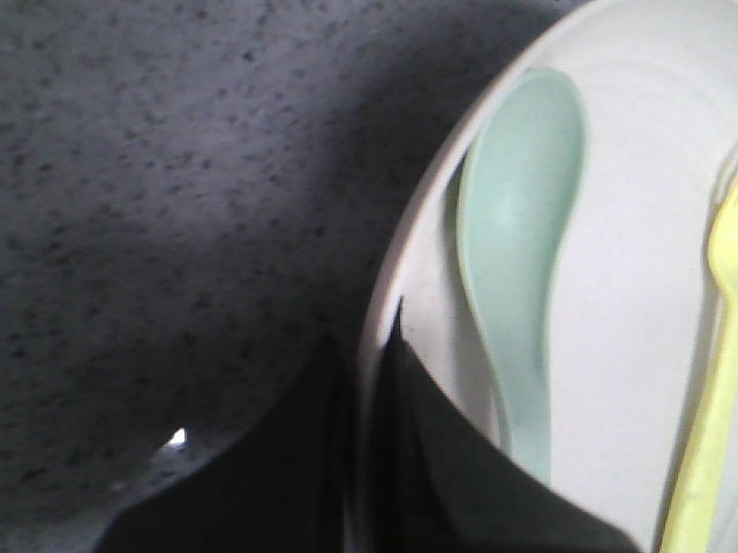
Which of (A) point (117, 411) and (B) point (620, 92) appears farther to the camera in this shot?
(B) point (620, 92)

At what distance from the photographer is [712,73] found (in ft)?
0.629

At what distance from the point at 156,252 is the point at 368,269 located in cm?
6.2

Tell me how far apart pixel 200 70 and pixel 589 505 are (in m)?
0.183

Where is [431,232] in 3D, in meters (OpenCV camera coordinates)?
(0.016, -0.005, 0.150)

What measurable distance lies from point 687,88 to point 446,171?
4.63 inches

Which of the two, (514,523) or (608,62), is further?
(608,62)

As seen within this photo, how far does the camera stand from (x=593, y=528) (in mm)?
62

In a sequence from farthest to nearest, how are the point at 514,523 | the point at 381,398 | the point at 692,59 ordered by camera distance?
the point at 692,59, the point at 381,398, the point at 514,523

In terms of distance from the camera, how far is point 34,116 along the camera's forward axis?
129 millimetres

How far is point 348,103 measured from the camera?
0.173 m

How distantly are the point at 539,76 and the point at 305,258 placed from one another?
82mm

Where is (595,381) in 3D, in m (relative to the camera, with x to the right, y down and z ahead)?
(0.075, 0.044, 0.190)

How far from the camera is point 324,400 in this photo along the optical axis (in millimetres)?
92

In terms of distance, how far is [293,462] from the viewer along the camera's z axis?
0.072 m

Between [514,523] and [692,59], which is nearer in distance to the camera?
[514,523]

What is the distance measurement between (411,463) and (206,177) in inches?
3.93

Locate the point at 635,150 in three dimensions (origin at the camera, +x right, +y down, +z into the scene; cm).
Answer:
(8.8, -3.3, 18.9)

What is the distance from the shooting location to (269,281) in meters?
0.157

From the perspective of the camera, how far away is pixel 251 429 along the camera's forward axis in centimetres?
8.4

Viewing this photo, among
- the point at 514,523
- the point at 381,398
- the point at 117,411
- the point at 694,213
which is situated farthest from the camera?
the point at 694,213

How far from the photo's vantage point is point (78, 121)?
13.4 centimetres

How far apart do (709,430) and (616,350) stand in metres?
0.061
